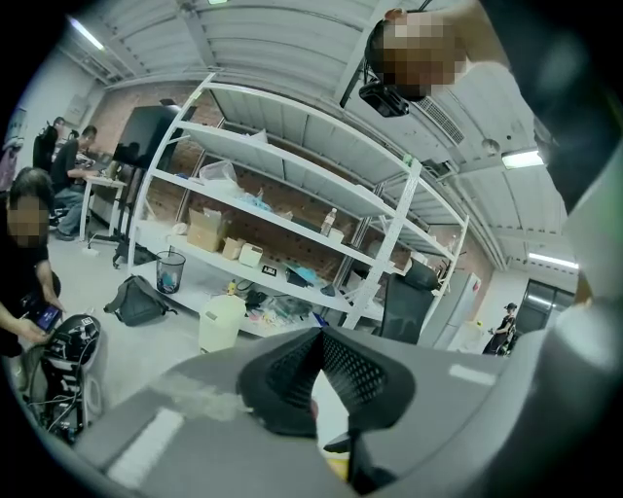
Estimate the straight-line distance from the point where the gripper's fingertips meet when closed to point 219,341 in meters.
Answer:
0.90

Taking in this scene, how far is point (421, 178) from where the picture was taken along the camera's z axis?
1.69 m

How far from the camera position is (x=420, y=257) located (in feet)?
4.11

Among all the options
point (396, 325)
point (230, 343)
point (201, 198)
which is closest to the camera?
point (230, 343)

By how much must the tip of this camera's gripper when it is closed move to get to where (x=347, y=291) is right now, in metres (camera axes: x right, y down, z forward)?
(0.345, 0.385, 1.443)

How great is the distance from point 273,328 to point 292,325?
0.20m

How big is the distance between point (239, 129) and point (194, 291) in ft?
5.58

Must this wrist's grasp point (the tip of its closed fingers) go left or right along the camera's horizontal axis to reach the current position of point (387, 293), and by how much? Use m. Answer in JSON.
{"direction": "right", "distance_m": 0.429}

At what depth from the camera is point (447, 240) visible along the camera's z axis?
188.5cm

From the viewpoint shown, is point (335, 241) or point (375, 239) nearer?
point (335, 241)

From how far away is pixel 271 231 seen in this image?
4.914ft

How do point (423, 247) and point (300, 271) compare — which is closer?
point (300, 271)

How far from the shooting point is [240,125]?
3.910 ft

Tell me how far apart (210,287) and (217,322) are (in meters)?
0.69

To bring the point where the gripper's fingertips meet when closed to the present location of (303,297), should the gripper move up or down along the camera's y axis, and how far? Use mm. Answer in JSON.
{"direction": "down", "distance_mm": 269}

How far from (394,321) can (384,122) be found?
6.295ft

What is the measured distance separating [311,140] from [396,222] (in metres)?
1.07

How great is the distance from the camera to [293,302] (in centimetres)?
137.2

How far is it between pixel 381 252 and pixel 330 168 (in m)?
1.04

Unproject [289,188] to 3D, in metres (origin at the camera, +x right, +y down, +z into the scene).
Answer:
(-0.264, -0.665, 1.454)

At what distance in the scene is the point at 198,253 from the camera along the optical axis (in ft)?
2.78

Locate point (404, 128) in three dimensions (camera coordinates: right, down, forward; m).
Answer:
(0.962, -1.320, 1.149)

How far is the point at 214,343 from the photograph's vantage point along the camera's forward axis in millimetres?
664

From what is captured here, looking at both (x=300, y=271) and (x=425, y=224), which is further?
(x=425, y=224)

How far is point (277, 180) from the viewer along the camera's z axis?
54.08 inches

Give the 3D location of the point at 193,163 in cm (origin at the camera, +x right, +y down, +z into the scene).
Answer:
(-139.0, -100.5, 124.0)

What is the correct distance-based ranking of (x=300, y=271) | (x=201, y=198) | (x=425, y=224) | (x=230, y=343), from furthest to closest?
1. (x=425, y=224)
2. (x=201, y=198)
3. (x=300, y=271)
4. (x=230, y=343)
